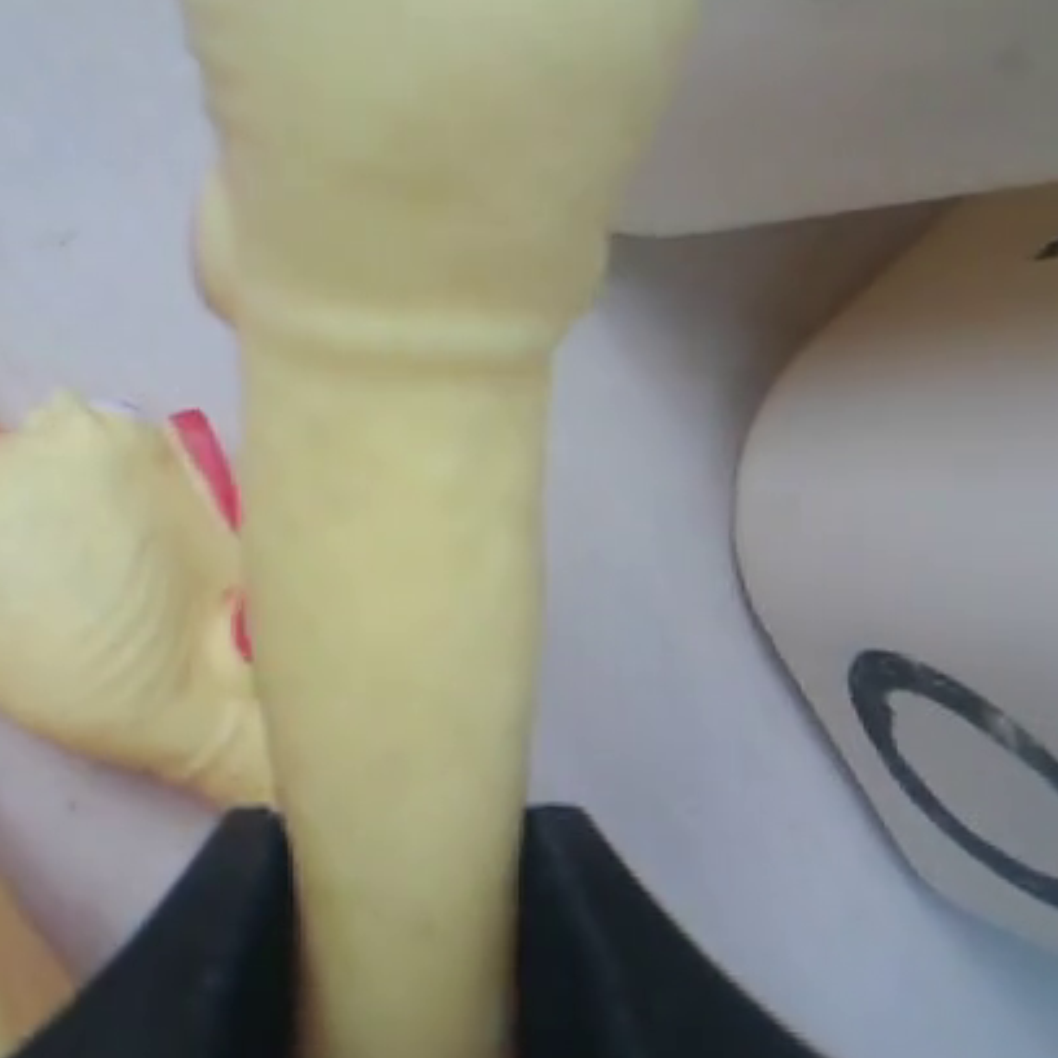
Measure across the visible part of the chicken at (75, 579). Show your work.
Physical span ~ 5.0 cm
Endpoints: (39, 731), (116, 411)
Span in the image = sqrt((116 - 39)**2 + (731 - 411)**2) = 329 px
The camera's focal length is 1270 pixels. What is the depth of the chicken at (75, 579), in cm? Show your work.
Distance from the camera = focal length * physical span / span in the image = 1270 * 5.0 / 329 = 19.3 cm
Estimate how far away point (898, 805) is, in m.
0.281
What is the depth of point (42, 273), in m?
0.214
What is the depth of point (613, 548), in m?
0.265
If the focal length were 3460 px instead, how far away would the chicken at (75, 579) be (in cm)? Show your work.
Distance from the camera = focal length * physical span / span in the image = 3460 * 5.0 / 329 = 52.6 cm
